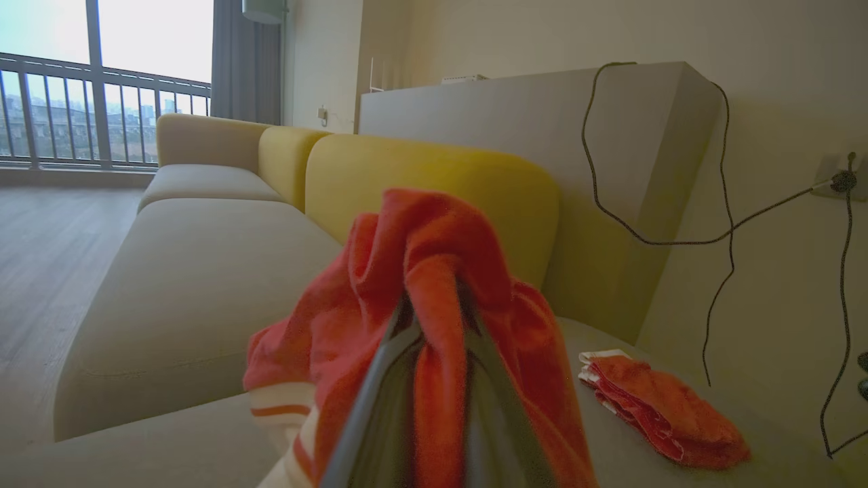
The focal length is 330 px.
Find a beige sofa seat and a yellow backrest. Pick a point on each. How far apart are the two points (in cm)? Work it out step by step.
Beige sofa seat: pixel (188, 187), depth ≈ 147.0 cm
Yellow backrest: pixel (360, 165), depth ≈ 104.3 cm
Offset across the image ≈ 88.4 cm
Depth offset = 147.0 − 104.3 = 42.7 cm
Distance = √(offset across the image² + depth offset²) = √(88.4² + 42.7²) = 98.2 cm
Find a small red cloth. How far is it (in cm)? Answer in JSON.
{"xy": [692, 434], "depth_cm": 34.6}
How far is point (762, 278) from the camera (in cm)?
68.8
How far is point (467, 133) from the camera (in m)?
1.090
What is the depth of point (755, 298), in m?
0.700
